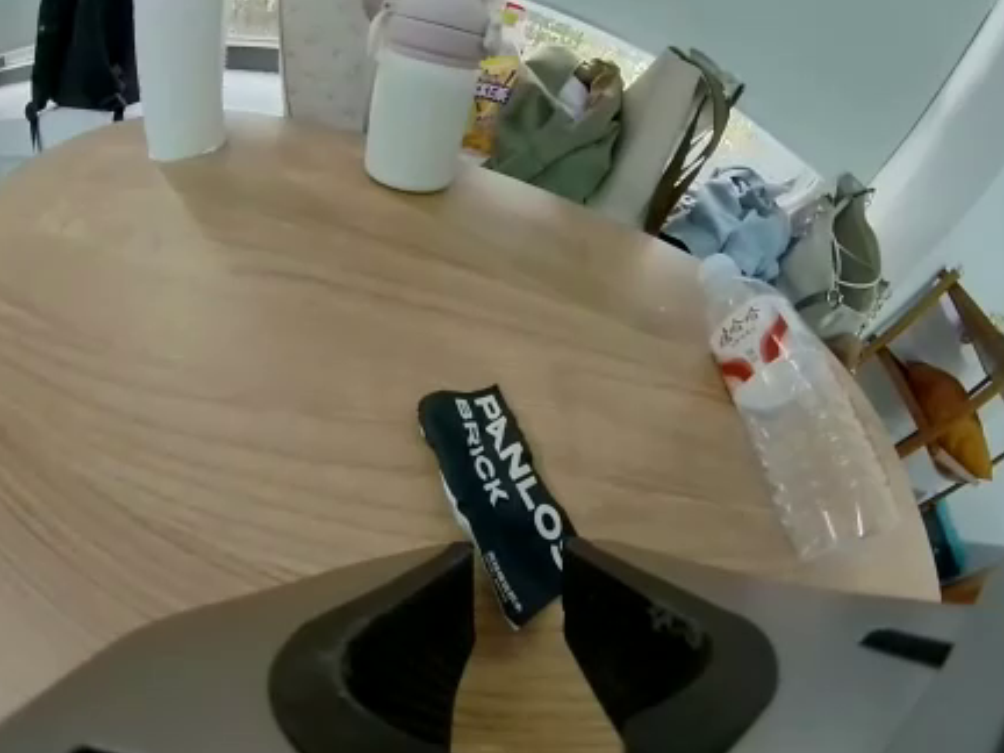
### how big is the wrapper lengthwise
Reply in plain English.
9 centimetres end to end.

### What is the depth value of the wrapper? Reply in plain English.
About 12 centimetres from the camera.

